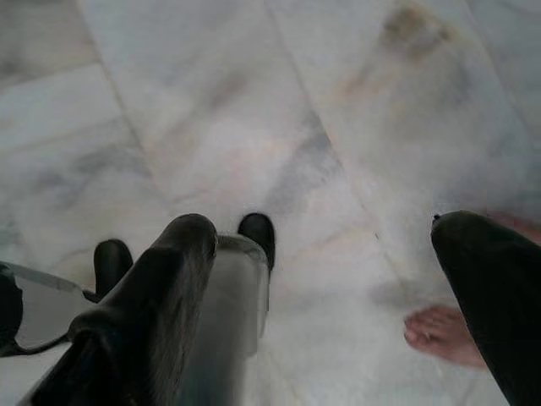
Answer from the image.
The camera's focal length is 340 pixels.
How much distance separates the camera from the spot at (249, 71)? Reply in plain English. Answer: Around 61.2cm.
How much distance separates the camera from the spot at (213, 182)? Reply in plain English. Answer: Around 61.5cm.
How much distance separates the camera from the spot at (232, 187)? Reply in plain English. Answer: Around 61.5cm.
